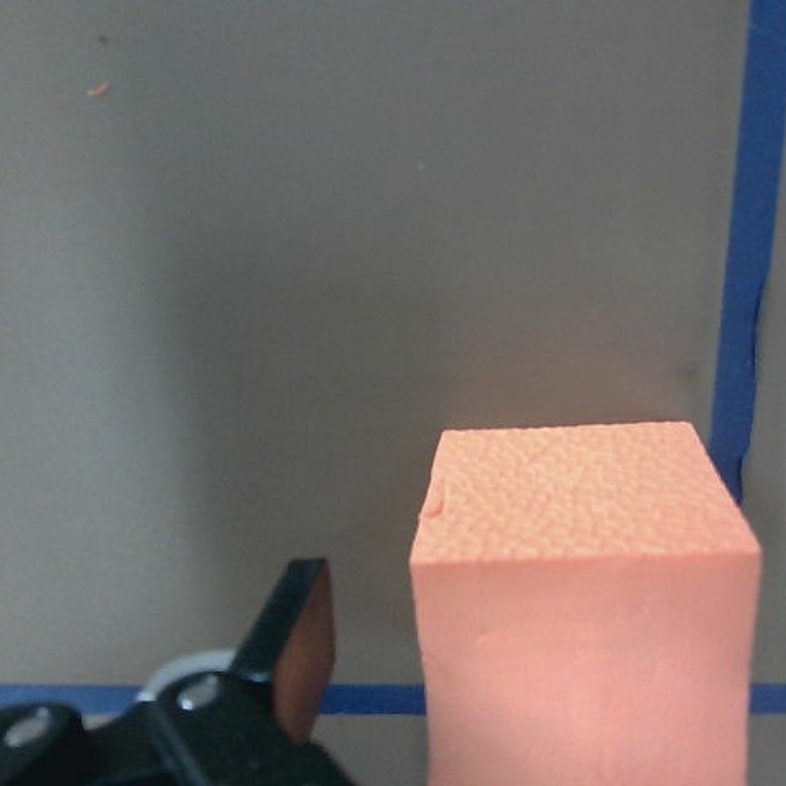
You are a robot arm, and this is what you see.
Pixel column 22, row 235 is 0 centimetres above the table.
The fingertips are 3 centimetres off the table.
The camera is 17 centimetres above the table.
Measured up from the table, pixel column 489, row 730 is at 6 centimetres.
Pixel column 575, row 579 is 6 centimetres above the table.
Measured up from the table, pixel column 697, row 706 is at 6 centimetres.
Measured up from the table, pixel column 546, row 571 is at 6 centimetres.
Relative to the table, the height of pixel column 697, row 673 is 6 centimetres.
